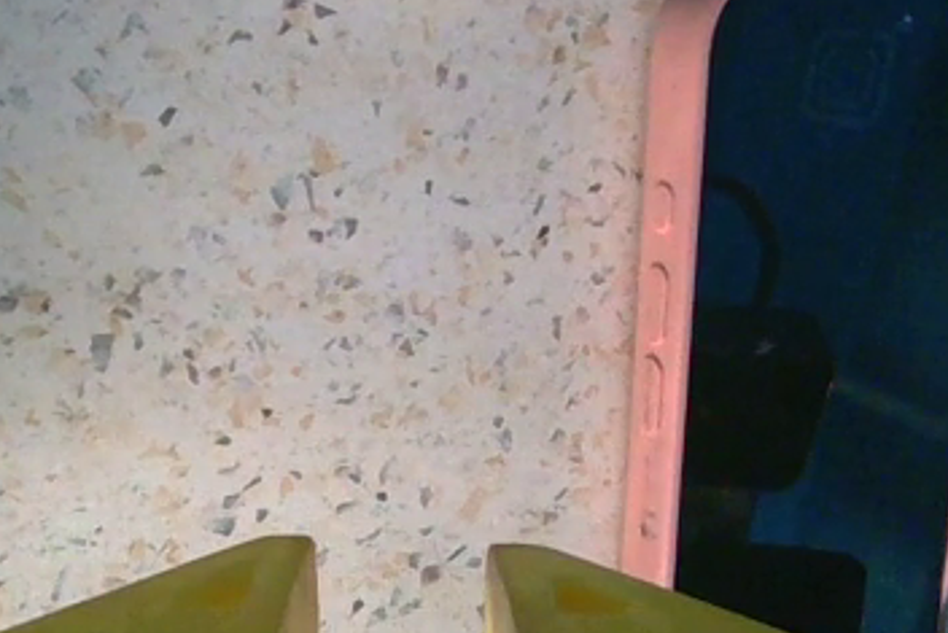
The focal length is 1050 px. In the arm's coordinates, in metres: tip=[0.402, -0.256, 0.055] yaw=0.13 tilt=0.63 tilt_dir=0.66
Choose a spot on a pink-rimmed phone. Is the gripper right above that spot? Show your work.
Pink-rimmed phone: at (825, 154)
Spot straight below the gripper: (220, 446)
Error right in the image ≈ 0.093 m
Error up in the image ≈ 0.031 m
Image right, in the arm's axes = (cos(yaw), sin(yaw)) = (cos(0.13), sin(0.13)) = (0.992, 0.130)
Image up, in the arm's axes = (-sin(yaw), cos(yaw)) = (-0.130, 0.992)
Move = error right × image right + error up × image up = 0.093 × (0.992, 0.130) + 0.031 × (-0.130, 0.992) = (0.088, 0.043) m
New position = tip + move = (0.402, -0.256) + (0.088, 0.043) = (0.490, -0.213) m
Length of the move = √(0.088² + 0.043²) = 0.098 m
Lined up (within 0.02 m)? 0.098 ≥ 0.02, so no
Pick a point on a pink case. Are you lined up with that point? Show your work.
Pink case: at (674, 133)
Spot straight below the gripper: (220, 446)
Error right in the image ≈ 0.066 m
Error up in the image ≈ 0.036 m
Image right, in the arm's axes = (cos(yaw), sin(yaw)) = (cos(0.13), sin(0.13)) = (0.992, 0.130)
Image up, in the arm's axes = (-sin(yaw), cos(yaw)) = (-0.130, 0.992)
Move = error right × image right + error up × image up = 0.066 × (0.992, 0.130) + 0.036 × (-0.130, 0.992) = (0.061, 0.044) m
New position = tip + move = (0.402, -0.256) + (0.061, 0.044) = (0.463, -0.212) m
Length of the move = √(0.061² + 0.044²) = 0.075 m
Lined up (within 0.02 m)? 0.075 ≥ 0.02, so no
